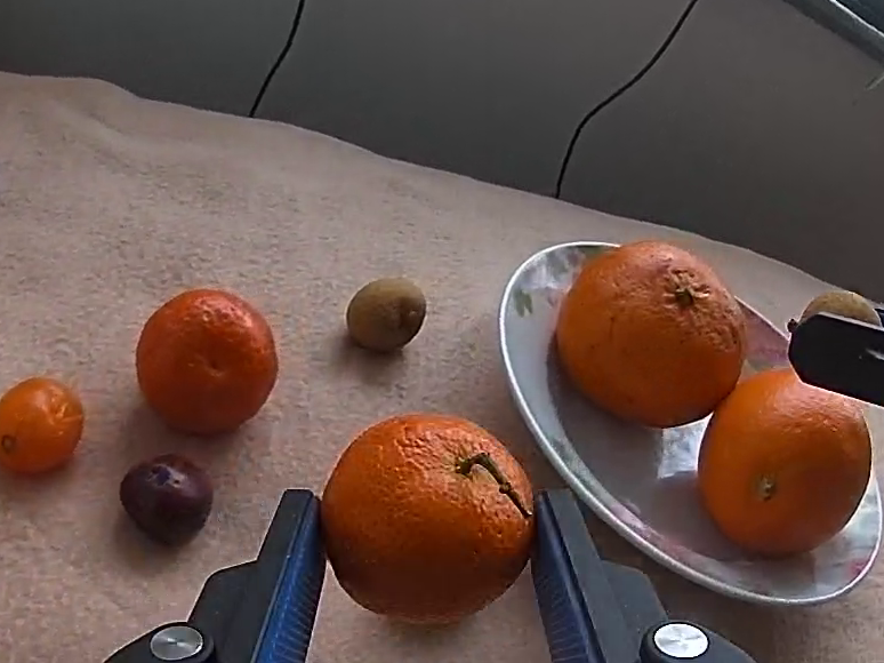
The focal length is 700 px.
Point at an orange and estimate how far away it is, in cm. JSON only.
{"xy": [428, 532], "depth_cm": 10.2}
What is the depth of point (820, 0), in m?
0.472
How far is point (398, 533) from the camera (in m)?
0.102
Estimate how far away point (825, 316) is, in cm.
15.9
